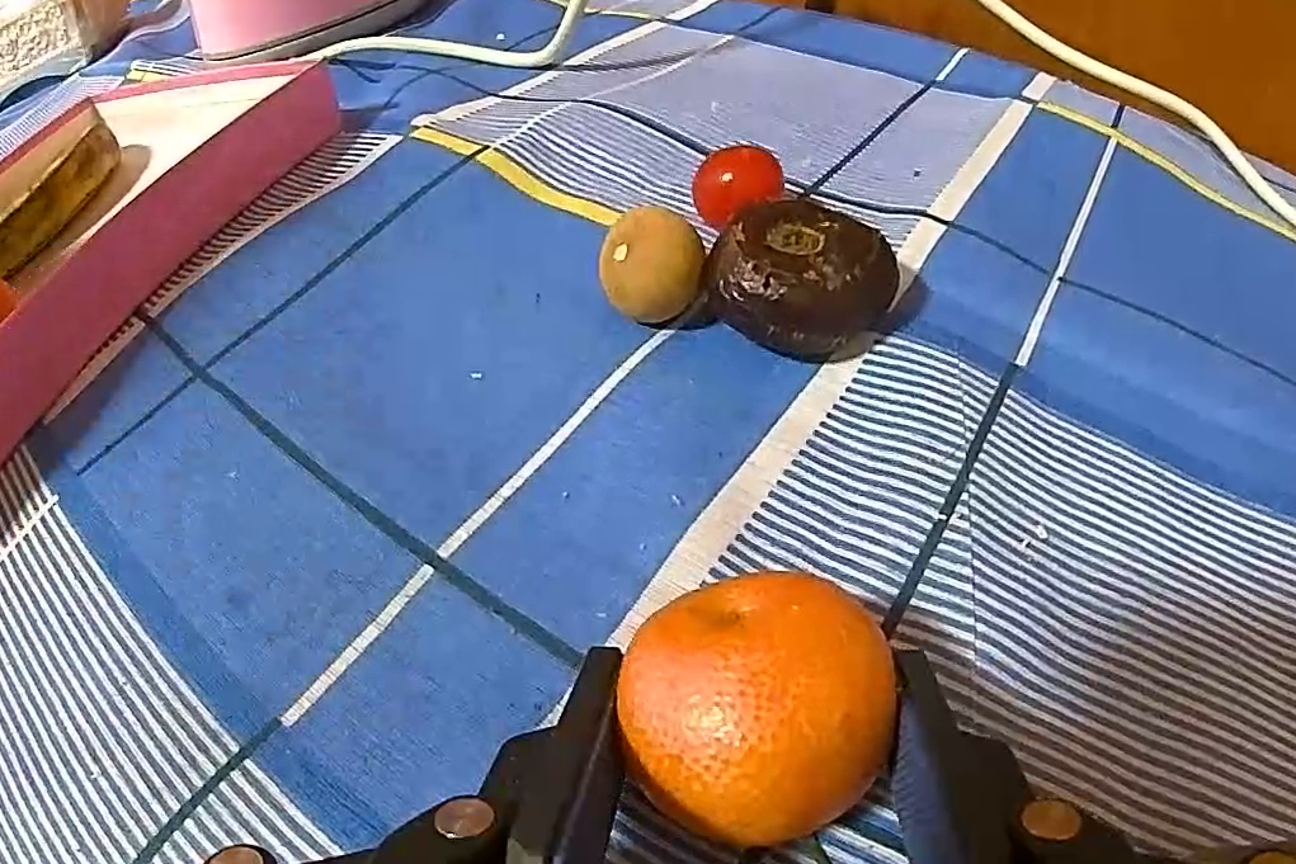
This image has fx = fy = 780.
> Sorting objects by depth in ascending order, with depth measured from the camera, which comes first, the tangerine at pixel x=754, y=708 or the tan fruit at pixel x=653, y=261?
the tangerine
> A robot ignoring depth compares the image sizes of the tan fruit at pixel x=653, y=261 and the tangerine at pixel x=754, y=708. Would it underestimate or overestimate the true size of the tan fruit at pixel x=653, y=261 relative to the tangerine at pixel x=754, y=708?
underestimate
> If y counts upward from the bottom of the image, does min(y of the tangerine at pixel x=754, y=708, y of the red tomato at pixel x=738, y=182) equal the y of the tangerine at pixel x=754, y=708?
yes
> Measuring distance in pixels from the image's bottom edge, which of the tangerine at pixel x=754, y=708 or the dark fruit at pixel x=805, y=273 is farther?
the dark fruit
